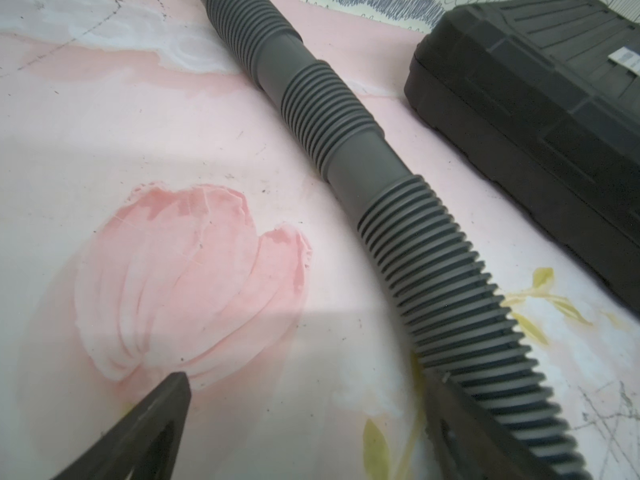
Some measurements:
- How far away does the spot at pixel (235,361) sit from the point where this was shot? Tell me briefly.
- The camera is 4.8 in from the spot at pixel (235,361).
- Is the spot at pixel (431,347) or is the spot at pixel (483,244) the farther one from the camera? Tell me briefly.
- Farther: the spot at pixel (483,244)
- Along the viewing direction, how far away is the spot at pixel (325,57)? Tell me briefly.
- 10.6 in from the camera.
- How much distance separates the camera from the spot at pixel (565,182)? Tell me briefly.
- It's about 7.6 in away.
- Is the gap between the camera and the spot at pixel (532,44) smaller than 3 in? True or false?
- False.
